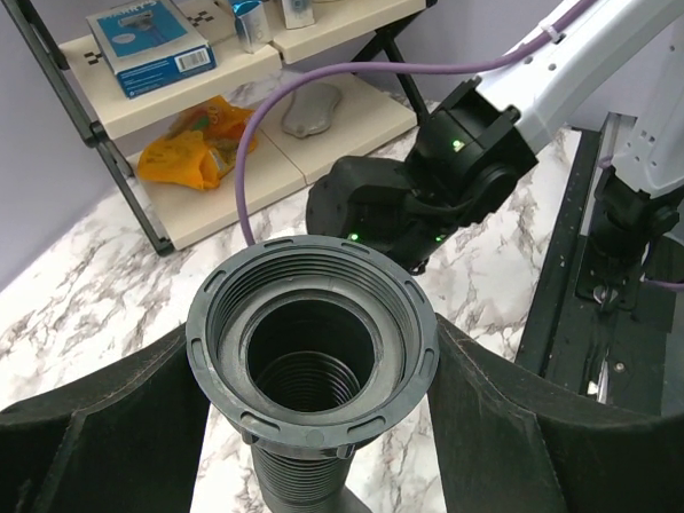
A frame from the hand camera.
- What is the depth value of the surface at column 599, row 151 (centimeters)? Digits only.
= 74.9
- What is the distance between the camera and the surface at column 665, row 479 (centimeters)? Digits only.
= 4.4
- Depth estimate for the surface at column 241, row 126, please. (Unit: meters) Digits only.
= 0.759
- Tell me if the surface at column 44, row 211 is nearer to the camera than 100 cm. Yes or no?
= yes
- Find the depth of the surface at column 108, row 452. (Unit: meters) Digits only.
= 0.077
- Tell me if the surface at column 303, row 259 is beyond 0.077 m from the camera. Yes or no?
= yes
